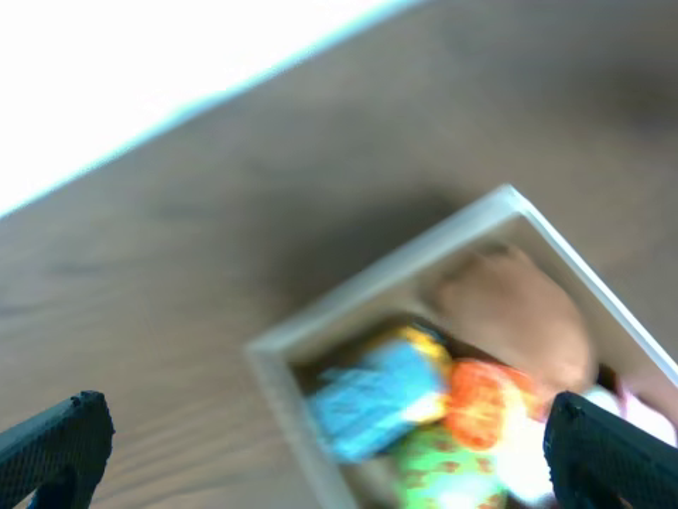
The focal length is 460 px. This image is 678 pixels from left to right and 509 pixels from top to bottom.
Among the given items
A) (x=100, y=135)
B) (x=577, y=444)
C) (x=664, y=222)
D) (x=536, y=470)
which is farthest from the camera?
(x=100, y=135)

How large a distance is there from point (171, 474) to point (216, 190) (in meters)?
0.259

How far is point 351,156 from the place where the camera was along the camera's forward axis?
453 mm

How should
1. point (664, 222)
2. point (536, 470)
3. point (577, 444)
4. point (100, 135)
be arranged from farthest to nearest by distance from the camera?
point (100, 135) → point (664, 222) → point (536, 470) → point (577, 444)

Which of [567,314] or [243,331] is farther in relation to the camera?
[243,331]

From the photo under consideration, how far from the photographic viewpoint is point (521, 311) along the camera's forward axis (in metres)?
0.294

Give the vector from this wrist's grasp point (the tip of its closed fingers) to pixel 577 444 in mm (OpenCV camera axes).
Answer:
(49, 2, -9)

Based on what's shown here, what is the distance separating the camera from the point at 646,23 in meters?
0.474

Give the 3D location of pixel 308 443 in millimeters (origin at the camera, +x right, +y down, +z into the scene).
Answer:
(-18, 112, 271)

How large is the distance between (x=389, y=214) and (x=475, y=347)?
165 mm

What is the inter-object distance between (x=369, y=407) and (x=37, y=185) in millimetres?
417

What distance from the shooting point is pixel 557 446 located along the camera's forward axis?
0.308ft

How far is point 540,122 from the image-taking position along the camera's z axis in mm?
443

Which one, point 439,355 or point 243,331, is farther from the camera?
point 243,331

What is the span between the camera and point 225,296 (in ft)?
1.345

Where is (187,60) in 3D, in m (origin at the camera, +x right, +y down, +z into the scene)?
(-0.147, -0.188, 0.436)

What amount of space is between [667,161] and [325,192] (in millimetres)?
303

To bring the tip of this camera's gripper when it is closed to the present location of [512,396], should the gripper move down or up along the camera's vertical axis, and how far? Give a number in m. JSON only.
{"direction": "down", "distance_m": 0.053}

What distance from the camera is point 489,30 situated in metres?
0.496

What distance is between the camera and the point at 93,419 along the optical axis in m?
0.089

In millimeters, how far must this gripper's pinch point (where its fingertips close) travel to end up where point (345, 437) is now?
209

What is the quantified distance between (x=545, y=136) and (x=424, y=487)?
1.078ft

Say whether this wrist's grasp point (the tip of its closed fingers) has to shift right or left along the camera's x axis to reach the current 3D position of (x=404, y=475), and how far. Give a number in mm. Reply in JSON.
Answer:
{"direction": "right", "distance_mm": 45}

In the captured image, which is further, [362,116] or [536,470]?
[362,116]

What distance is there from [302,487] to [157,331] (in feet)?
0.600

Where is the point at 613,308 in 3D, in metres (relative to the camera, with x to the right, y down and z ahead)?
(0.156, 0.031, 0.266)

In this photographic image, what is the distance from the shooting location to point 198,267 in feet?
1.392
